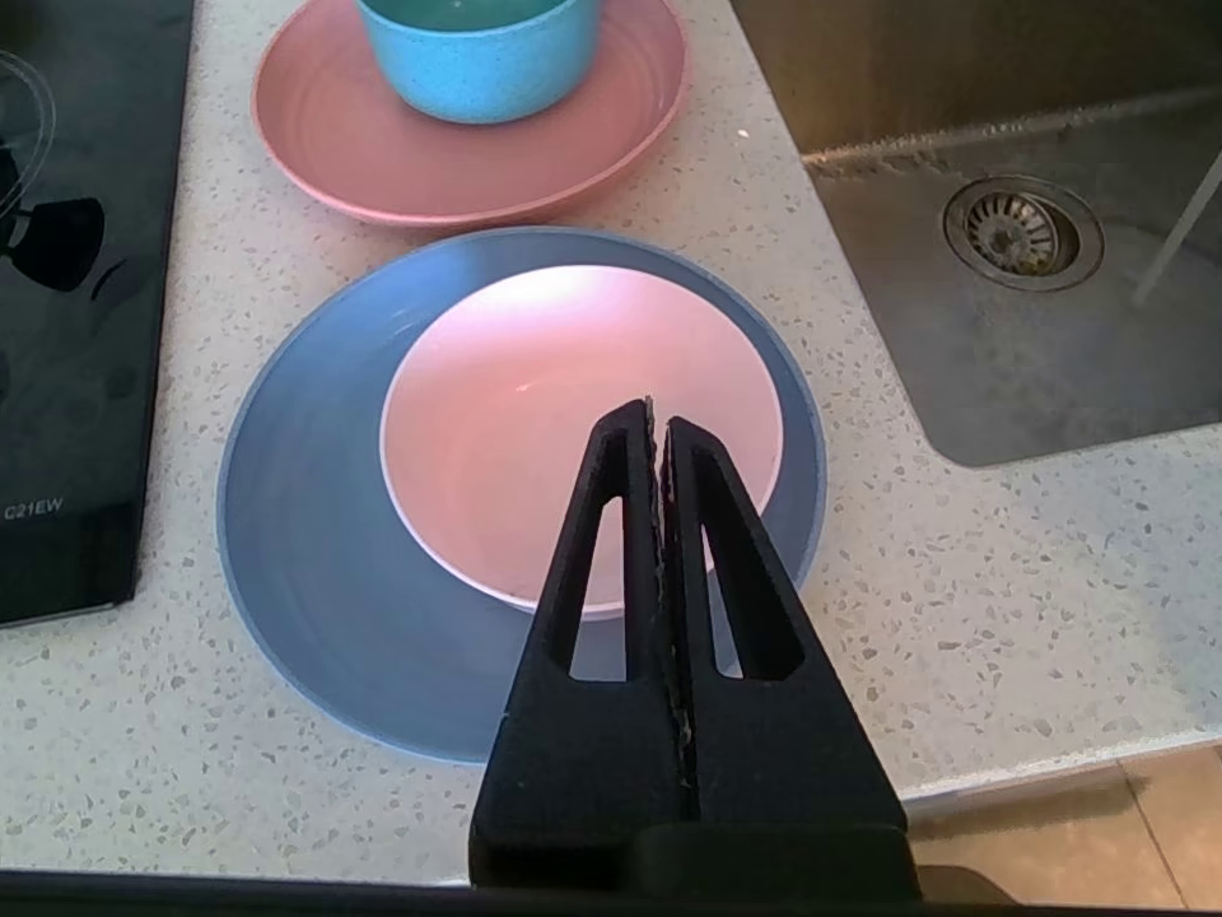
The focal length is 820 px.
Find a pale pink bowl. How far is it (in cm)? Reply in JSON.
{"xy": [574, 339], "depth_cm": 28.2}
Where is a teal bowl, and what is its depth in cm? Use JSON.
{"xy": [484, 59], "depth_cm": 33.4}
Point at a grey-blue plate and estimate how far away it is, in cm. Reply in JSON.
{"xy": [388, 641], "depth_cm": 25.9}
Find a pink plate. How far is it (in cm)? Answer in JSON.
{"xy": [410, 170], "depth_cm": 36.6}
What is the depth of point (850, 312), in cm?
32.4
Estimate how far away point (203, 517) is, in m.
0.29
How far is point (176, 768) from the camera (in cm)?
25.4
